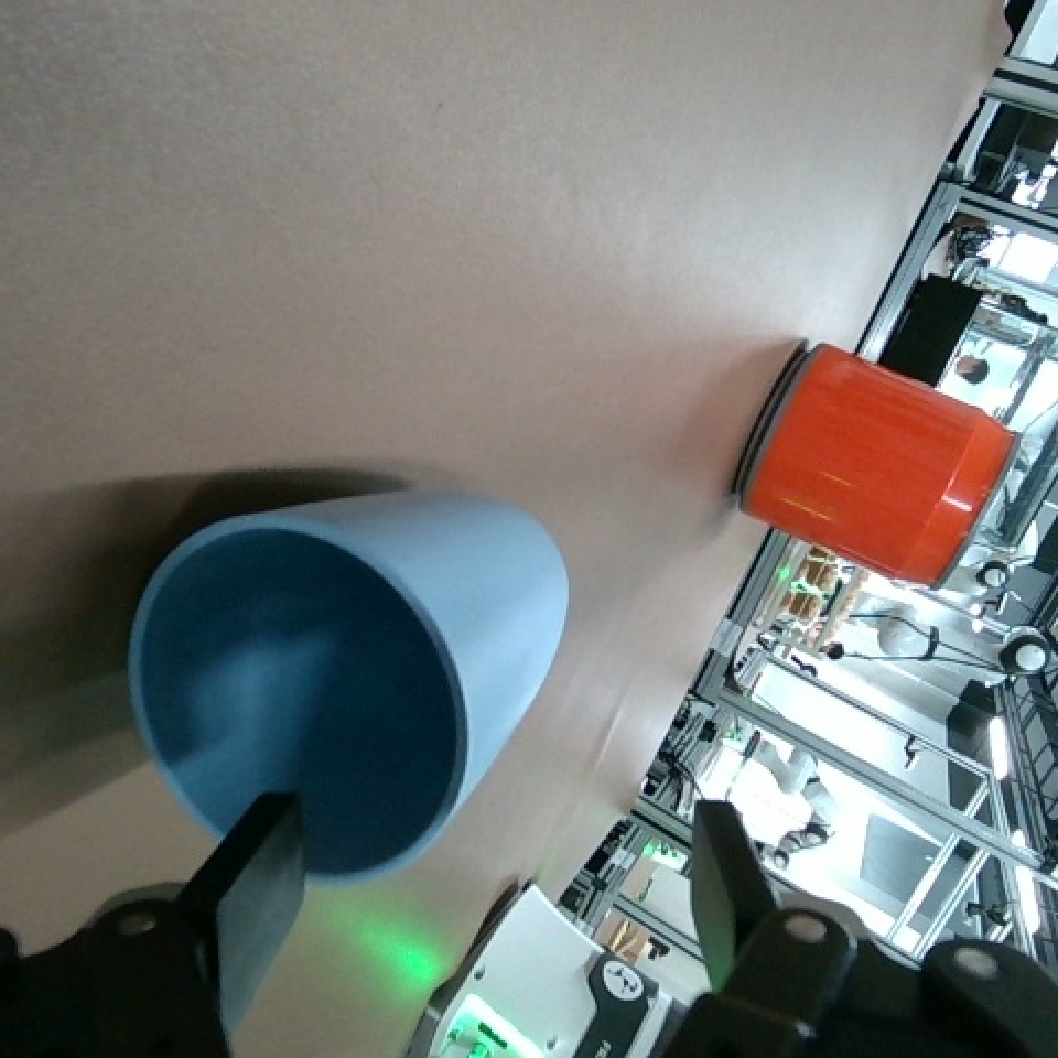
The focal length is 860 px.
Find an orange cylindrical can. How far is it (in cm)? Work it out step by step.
Pixel: (869, 463)
Edges: (835, 549), (911, 380)
Size in pixels = sqrt((911 - 835)^2 + (549 - 380)^2) = 185 px
Real size: about 16.9 cm
Depth = focal length * real size / size in pixels = 860 * 16.9 / 185 = 78.6 cm
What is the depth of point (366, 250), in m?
0.186
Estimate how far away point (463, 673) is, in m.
0.163
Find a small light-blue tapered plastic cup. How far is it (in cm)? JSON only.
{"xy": [340, 651], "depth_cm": 21.7}
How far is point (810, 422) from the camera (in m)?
0.772
